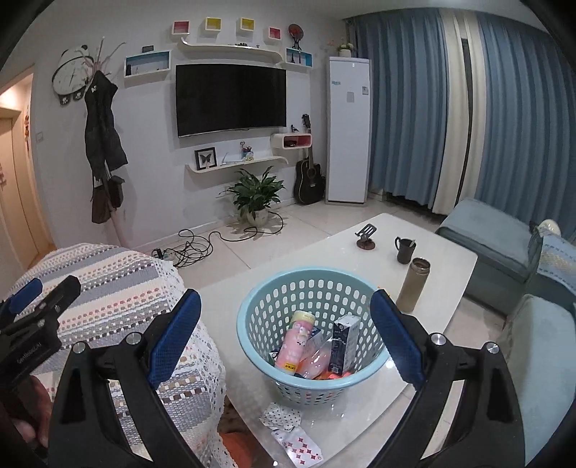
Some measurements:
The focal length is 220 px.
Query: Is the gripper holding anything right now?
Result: No, nothing
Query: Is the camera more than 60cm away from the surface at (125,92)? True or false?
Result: true
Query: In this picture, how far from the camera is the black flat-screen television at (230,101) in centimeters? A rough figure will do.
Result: 163cm
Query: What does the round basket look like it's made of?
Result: It looks like it's made of plastic.
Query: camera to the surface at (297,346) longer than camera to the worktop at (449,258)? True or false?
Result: false
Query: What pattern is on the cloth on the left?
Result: Grey and white patterned stripes
